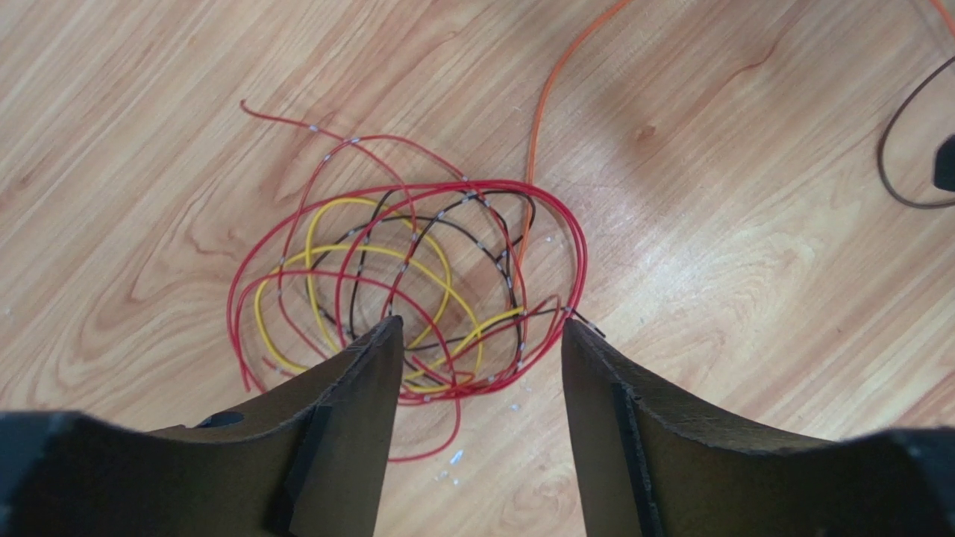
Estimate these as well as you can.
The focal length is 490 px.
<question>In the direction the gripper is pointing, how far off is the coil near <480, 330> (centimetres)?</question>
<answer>4.4 cm</answer>
